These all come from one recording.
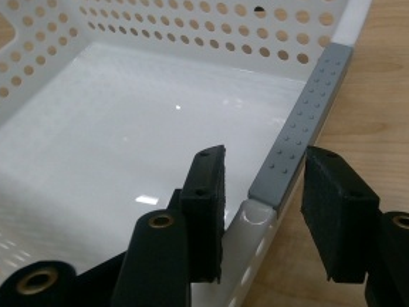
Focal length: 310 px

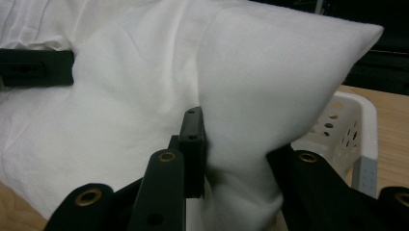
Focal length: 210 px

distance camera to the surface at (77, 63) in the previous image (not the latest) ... 321 mm
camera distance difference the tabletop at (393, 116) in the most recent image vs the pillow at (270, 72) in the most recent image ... 198 mm
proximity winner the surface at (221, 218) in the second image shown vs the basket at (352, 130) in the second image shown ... the surface at (221, 218) in the second image shown
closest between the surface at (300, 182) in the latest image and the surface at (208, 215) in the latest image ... the surface at (300, 182) in the latest image
